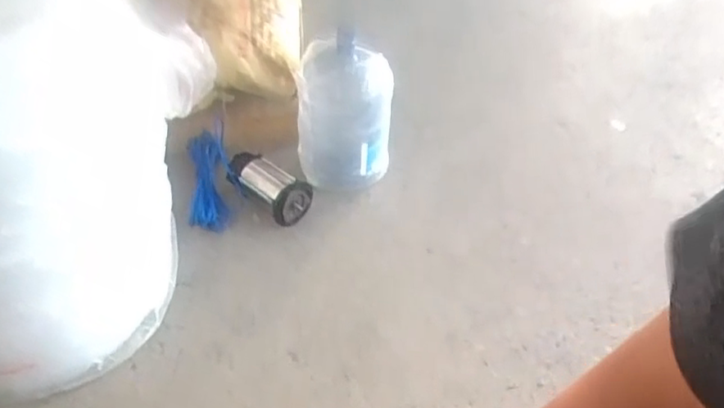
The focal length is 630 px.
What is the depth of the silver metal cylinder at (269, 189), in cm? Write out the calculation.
Edges: (228, 164), (308, 210)
True size: about 27.5 cm
Apparent size = sqrt((308 - 228)^2 + (210 - 164)^2) = 92 px
Distance from the camera = focal length * true size / apparent size = 630 * 27.5 / 92 = 188.3 cm
